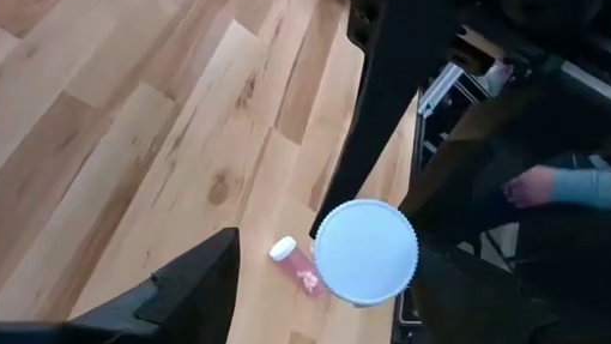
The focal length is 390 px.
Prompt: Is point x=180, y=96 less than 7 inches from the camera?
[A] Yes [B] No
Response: B

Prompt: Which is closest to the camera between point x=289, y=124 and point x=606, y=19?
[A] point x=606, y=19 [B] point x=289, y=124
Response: A

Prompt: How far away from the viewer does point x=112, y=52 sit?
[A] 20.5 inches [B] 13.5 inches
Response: B

